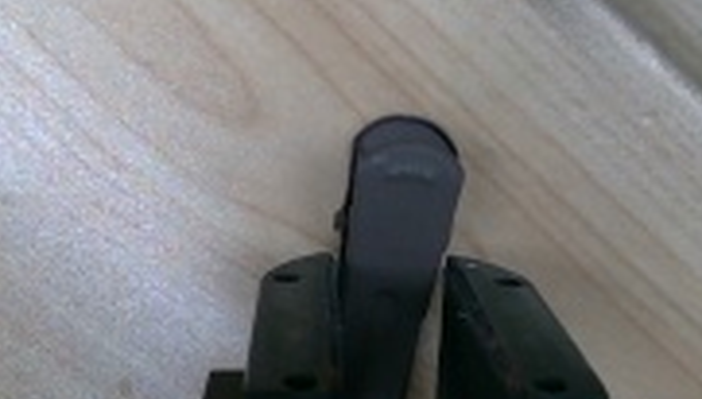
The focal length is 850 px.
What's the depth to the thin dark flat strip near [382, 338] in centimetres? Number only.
9.2
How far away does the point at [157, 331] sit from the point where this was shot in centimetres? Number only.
11.2
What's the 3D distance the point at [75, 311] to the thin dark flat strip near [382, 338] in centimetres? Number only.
4.5
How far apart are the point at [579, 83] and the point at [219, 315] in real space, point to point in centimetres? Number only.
5.5
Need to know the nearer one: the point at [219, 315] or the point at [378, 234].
point at [378, 234]
